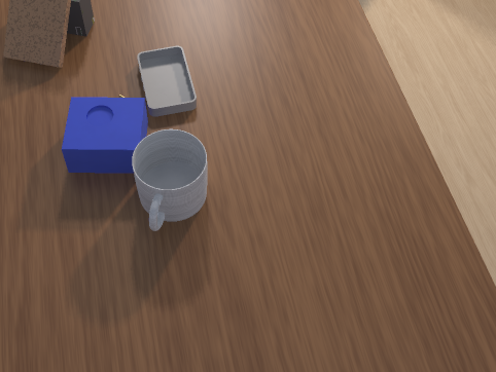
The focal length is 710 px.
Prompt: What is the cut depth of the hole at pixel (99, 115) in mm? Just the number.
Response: 4

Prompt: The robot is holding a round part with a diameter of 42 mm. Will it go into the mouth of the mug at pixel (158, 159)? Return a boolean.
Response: true

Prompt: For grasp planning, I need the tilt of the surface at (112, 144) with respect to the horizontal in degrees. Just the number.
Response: 1

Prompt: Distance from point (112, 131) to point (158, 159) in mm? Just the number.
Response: 71

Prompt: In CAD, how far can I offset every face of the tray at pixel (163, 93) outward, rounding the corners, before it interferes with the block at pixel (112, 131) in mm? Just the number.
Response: 11

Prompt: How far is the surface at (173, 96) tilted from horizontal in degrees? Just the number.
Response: 0

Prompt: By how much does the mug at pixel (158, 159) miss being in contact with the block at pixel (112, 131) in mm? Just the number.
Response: 5

